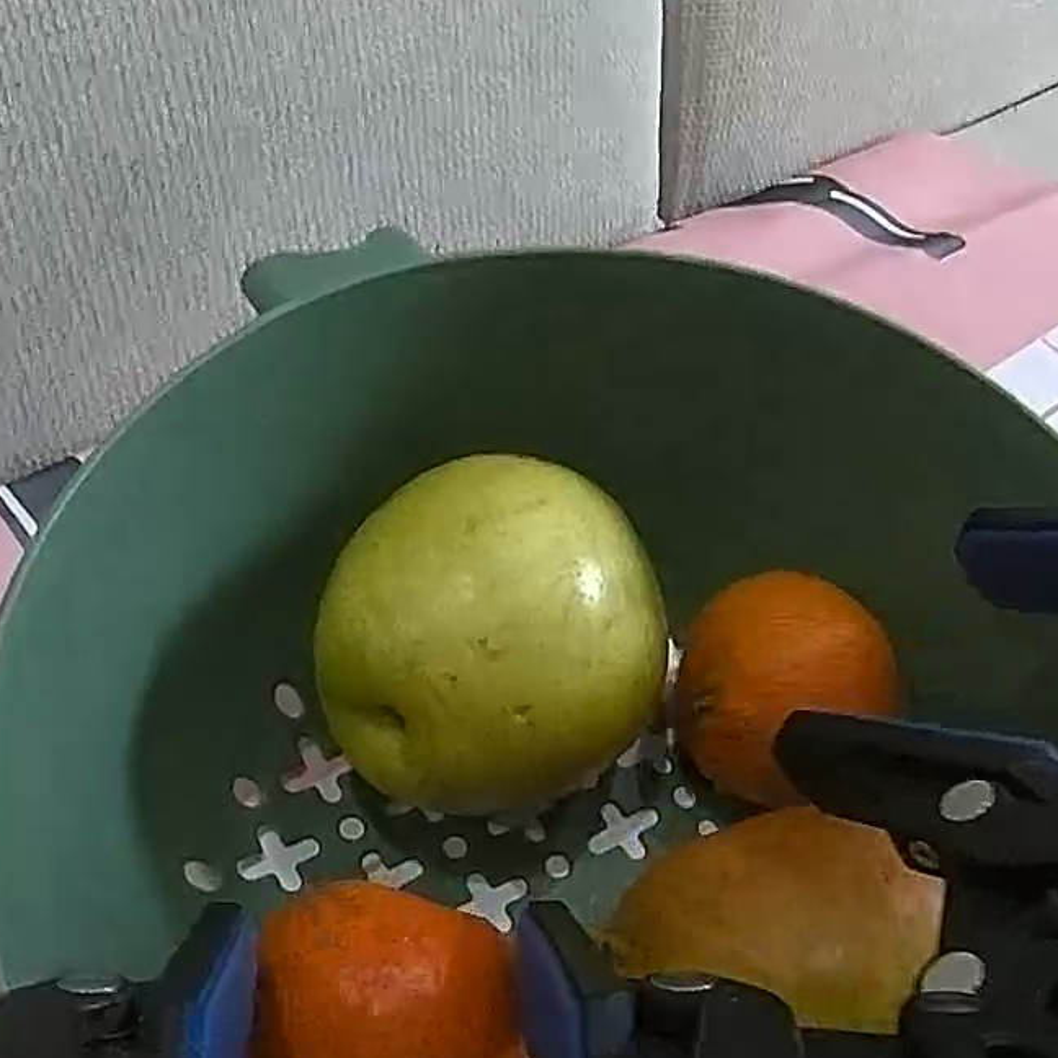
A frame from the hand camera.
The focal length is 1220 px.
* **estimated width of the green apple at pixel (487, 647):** 62 mm
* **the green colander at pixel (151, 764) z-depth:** 208 mm
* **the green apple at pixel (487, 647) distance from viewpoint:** 197 mm
